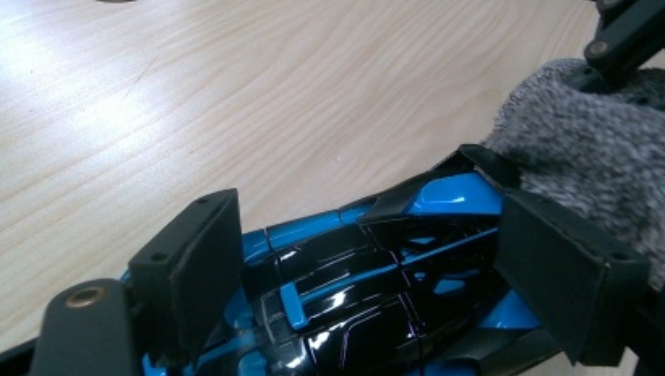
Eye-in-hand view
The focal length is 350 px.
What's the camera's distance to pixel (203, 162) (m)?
0.161 m

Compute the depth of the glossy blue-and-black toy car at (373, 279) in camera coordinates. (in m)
0.080 m

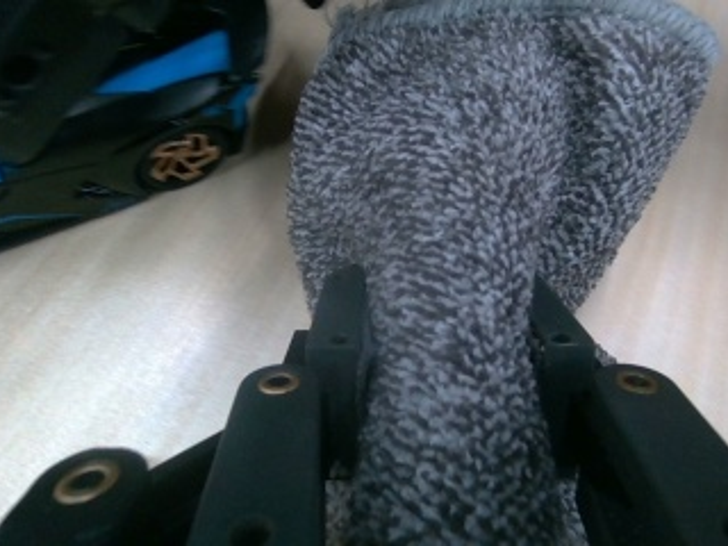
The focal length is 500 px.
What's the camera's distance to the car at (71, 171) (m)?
0.105 m

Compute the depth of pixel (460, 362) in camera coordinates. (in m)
0.065 m

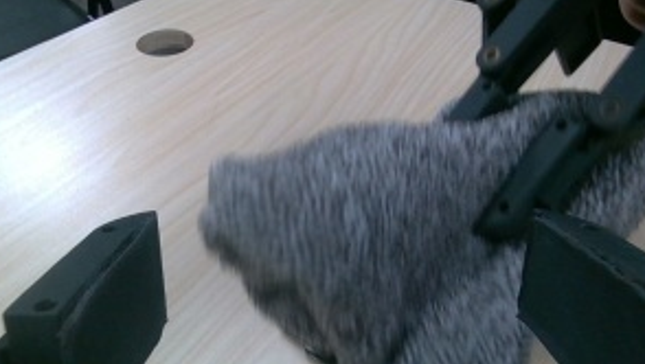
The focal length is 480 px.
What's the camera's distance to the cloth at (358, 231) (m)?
0.107 m

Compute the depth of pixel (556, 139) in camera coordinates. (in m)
0.135 m

